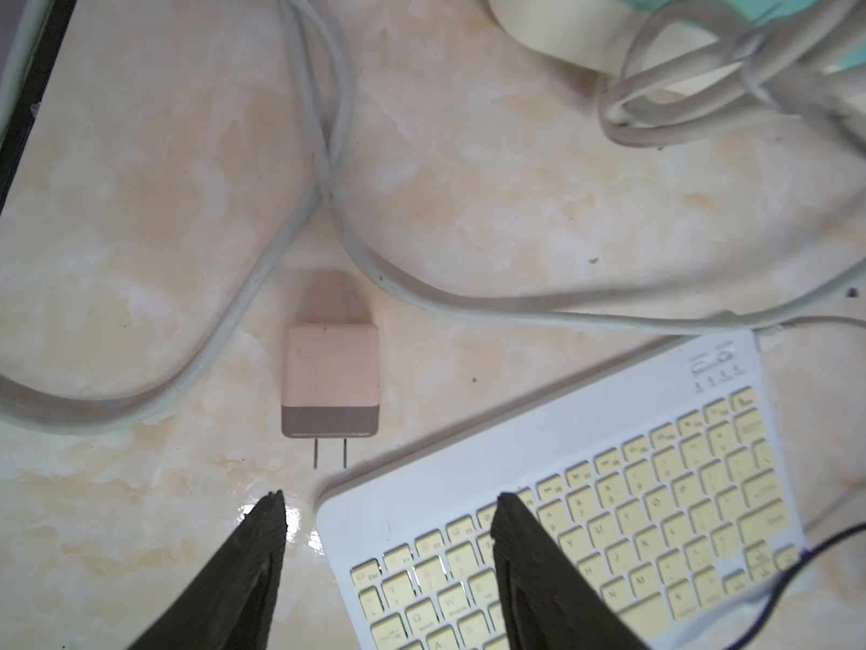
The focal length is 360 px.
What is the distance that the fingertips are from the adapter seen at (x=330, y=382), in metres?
0.060
